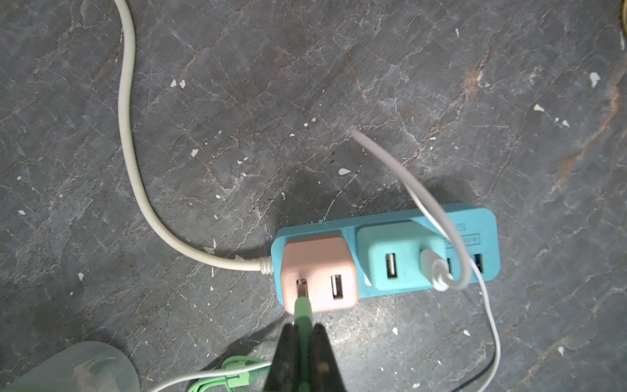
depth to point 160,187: 204 mm
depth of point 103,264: 207 mm
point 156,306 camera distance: 210 mm
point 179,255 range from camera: 208 mm
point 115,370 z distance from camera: 196 mm
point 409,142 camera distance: 205 mm
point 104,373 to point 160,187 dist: 135 mm
